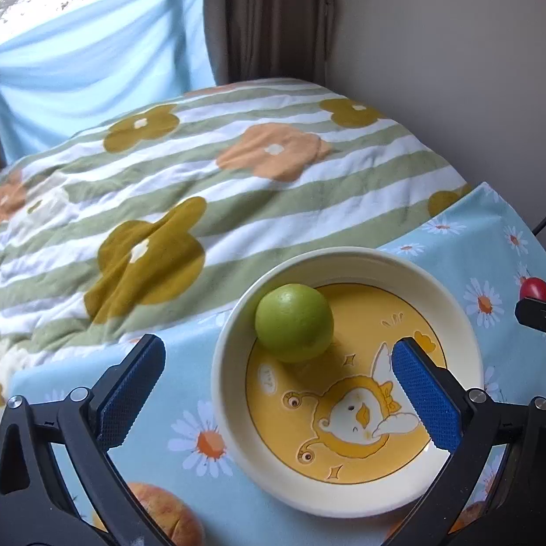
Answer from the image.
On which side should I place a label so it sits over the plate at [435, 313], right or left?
right
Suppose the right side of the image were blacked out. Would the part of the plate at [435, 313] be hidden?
yes
